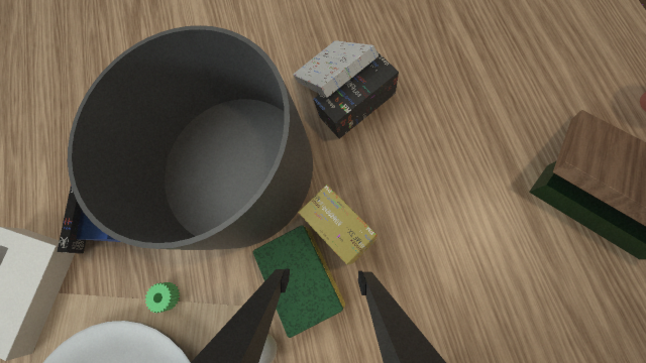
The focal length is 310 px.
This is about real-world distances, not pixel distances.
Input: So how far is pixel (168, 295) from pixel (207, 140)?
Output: Around 20.9 centimetres.
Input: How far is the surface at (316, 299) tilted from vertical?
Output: Around 90 deg.
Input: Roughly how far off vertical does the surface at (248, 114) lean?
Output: Around 90 deg.
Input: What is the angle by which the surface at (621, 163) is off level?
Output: Around 30 deg.
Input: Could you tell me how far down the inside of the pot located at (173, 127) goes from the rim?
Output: Around 13.6 centimetres.
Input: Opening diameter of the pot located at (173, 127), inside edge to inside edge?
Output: Around 21.5 centimetres.
